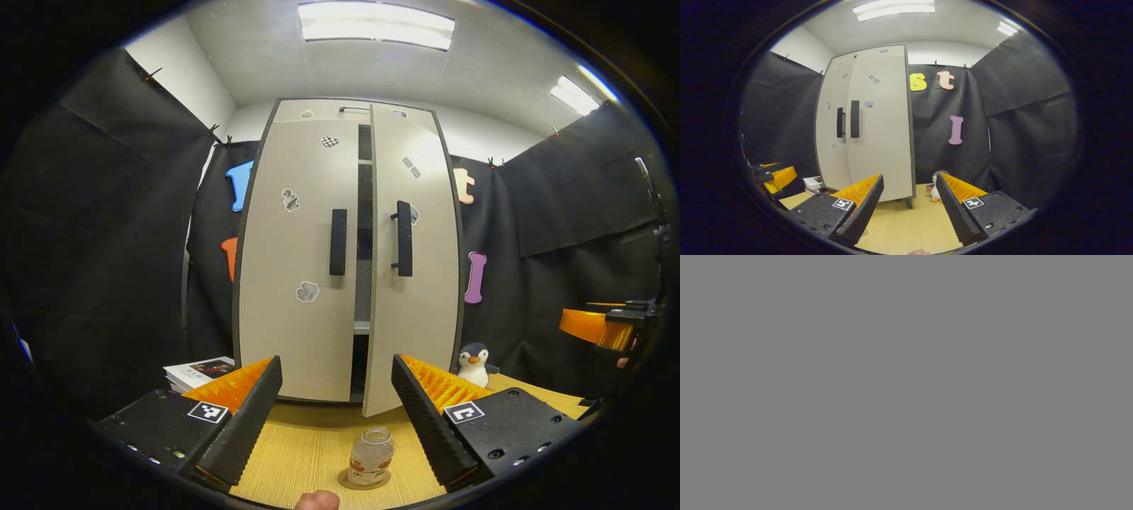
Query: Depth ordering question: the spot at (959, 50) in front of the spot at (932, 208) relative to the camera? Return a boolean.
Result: False
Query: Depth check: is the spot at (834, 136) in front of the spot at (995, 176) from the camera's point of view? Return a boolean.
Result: True
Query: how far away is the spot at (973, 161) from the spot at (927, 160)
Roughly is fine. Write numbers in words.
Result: Forty-nine centimetres.
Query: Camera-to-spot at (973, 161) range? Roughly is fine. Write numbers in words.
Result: Ninety-nine centimetres.
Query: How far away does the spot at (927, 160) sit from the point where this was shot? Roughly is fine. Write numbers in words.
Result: One hundred six centimetres.
